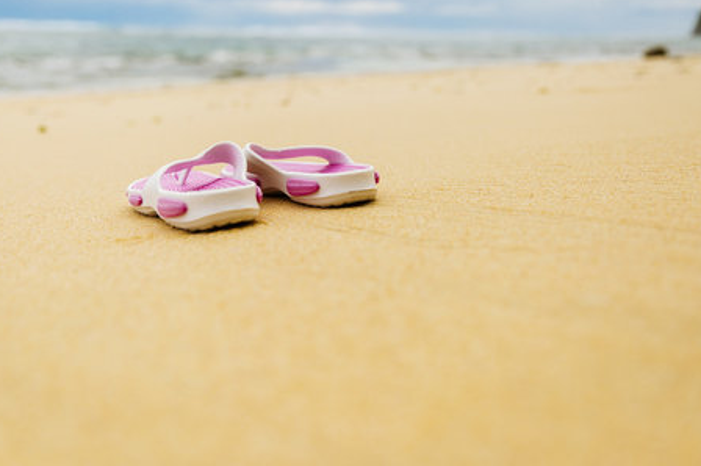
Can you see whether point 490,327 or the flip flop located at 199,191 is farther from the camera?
The flip flop located at 199,191
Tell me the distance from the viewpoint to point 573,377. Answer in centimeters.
Approximately 58.1 cm
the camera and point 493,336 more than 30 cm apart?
Yes
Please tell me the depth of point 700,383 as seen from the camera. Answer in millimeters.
Approximately 571 mm
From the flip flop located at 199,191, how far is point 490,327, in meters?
Approximately 0.395 m
